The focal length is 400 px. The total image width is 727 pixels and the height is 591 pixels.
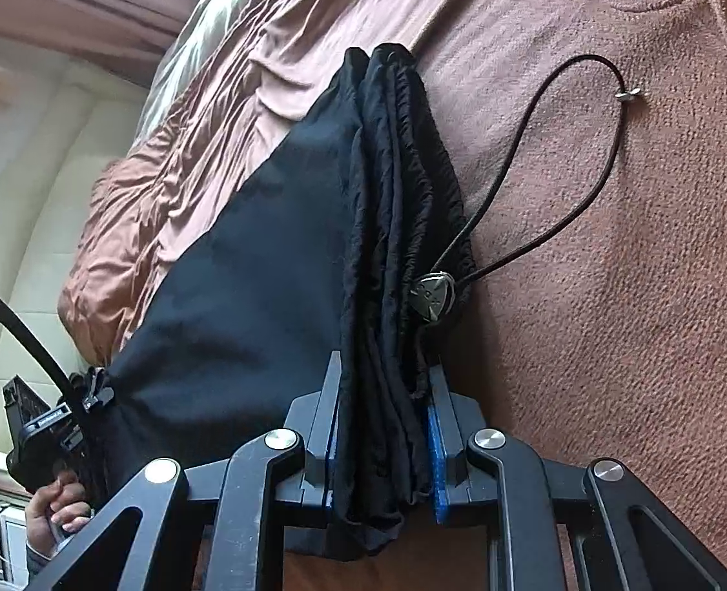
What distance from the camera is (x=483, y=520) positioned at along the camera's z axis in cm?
6.5

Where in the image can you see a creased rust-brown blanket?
[711,279]

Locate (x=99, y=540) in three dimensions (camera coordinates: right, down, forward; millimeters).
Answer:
(-44, 42, 47)

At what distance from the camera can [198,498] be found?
6.3cm

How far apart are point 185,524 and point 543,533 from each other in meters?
0.061

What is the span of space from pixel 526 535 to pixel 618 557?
16 mm

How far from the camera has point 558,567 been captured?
0.145ft

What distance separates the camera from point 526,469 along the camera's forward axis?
6.4 cm

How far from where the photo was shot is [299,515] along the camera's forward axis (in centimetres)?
6.5

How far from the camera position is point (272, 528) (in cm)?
5.8

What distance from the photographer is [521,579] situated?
43 millimetres

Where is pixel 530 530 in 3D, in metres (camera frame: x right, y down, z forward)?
(0.025, 0.037, 0.051)

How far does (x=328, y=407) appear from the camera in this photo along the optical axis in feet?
0.291

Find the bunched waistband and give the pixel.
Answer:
[401, 188]

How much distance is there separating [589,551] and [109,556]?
8.3 cm
